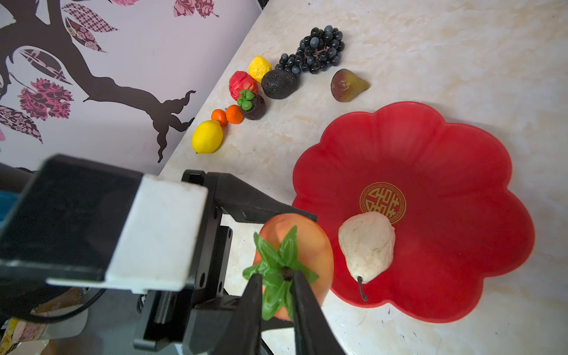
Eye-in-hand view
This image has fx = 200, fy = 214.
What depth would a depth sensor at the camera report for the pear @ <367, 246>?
about 22.6 cm
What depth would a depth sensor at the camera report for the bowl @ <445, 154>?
about 25.6 cm
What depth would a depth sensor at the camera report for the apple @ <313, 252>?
about 11.6 cm
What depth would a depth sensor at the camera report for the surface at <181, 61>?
about 60.6 cm
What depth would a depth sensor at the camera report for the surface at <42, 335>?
about 47.5 cm
